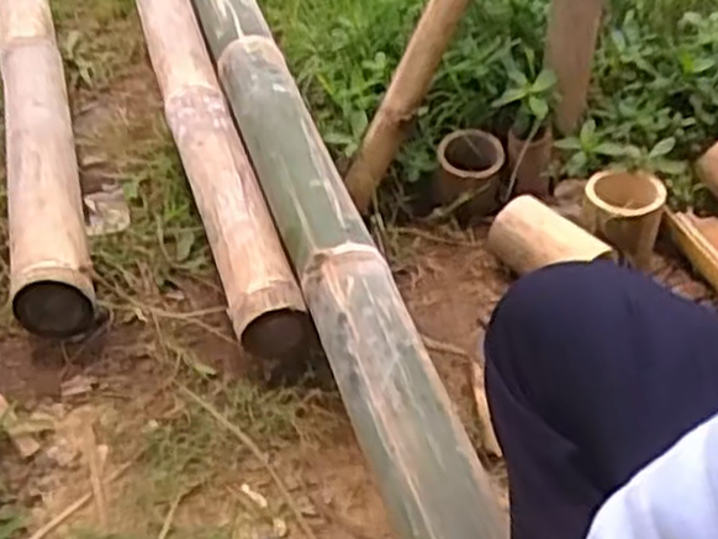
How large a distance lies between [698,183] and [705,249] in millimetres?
99

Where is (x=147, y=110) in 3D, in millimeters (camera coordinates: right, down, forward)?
(-273, -202, 1194)

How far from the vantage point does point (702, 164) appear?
109.4 centimetres

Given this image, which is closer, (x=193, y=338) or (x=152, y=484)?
(x=152, y=484)

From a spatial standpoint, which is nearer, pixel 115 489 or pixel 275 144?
pixel 115 489

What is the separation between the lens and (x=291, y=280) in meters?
0.890

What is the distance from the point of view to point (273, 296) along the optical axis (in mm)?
863

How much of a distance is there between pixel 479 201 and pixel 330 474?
416 millimetres

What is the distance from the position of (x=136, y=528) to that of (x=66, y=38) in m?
0.806

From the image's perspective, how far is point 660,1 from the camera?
124.5 cm

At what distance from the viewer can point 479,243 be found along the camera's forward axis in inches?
42.42

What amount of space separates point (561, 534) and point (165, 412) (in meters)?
0.470

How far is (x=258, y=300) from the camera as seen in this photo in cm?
86.2

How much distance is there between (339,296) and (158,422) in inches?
8.85

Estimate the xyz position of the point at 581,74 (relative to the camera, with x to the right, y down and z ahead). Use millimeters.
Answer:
(243, -212, 1064)

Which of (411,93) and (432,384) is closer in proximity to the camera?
(432,384)

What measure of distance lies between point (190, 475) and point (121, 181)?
1.391 feet

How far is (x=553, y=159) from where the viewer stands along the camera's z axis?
1.093 metres

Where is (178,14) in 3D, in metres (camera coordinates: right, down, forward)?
(-0.240, -0.333, 1.241)

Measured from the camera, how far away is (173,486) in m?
0.818

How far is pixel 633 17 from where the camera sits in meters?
1.216
